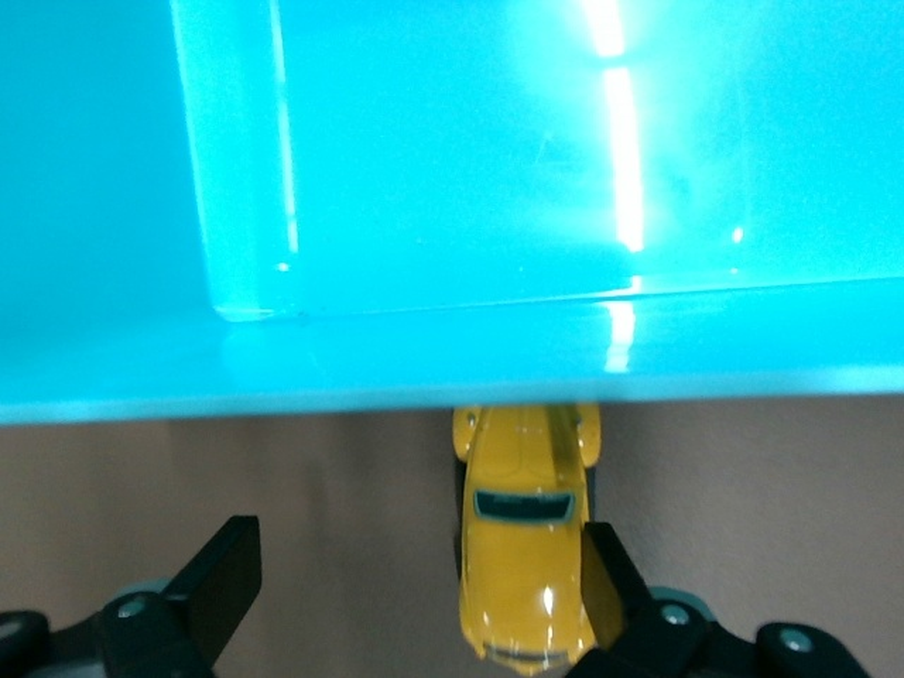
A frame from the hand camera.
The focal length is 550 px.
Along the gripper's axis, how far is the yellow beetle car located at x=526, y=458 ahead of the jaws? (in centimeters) approximately 1.0 centimeters
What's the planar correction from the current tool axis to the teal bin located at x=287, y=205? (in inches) 2.0 inches left, 4.3 inches up
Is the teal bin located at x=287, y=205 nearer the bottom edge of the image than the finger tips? no
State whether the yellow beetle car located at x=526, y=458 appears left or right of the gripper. right
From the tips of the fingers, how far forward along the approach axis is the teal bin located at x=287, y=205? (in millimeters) approximately 42 millimeters
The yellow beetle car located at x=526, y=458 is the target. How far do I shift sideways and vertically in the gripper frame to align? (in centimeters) 3.2 centimeters right, 2.6 centimeters up
